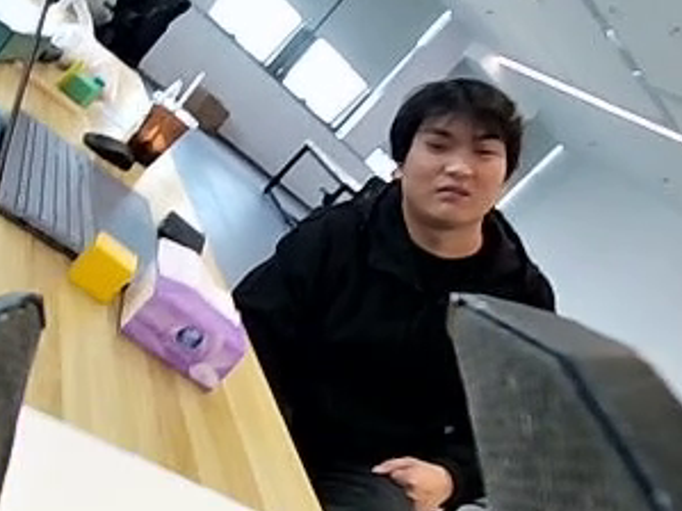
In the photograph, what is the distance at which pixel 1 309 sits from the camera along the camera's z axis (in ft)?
0.266

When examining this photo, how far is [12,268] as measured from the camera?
602 mm

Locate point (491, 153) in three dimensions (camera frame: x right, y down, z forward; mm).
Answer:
(204, -141, 1007)

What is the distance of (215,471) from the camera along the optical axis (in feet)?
2.012

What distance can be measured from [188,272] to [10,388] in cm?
63.7

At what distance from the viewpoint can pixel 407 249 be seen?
1064 millimetres

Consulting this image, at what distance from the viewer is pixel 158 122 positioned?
107.2 centimetres

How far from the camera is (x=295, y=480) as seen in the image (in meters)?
0.729

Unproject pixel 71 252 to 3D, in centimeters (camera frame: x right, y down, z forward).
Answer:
(-28.2, -0.3, 69.1)

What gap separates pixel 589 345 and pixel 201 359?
2.109 feet

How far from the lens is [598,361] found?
7.4cm

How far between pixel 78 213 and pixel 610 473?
774mm

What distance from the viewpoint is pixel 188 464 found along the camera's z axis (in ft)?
1.916

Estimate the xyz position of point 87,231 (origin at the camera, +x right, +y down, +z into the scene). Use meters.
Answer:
(-0.286, -0.027, 0.747)

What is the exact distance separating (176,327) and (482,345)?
613 millimetres

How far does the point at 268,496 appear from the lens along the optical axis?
2.154ft
